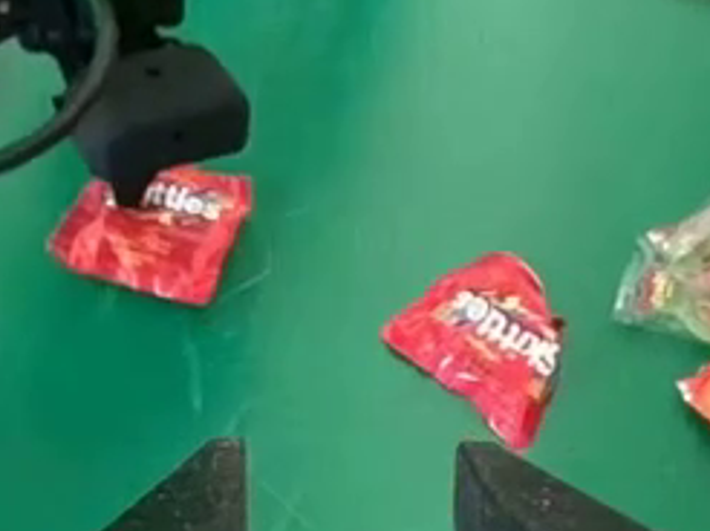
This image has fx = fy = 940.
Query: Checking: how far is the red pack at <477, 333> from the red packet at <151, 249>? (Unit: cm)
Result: Just about 15.0 centimetres.
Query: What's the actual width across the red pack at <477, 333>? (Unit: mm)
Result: Somewhere near 68 millimetres.
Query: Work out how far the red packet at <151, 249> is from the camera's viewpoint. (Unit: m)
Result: That's 0.426 metres.
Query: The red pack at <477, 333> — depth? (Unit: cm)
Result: Roughly 40.4 centimetres from the viewpoint.
